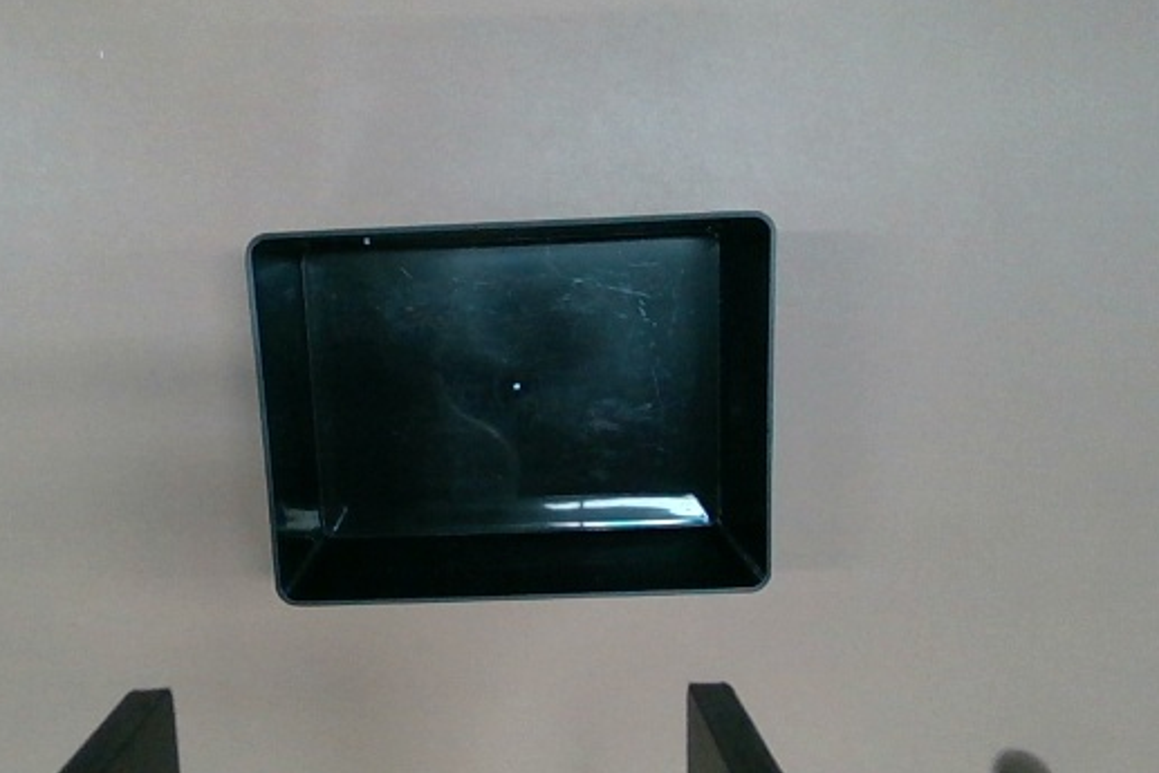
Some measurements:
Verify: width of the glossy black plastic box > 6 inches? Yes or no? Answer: yes
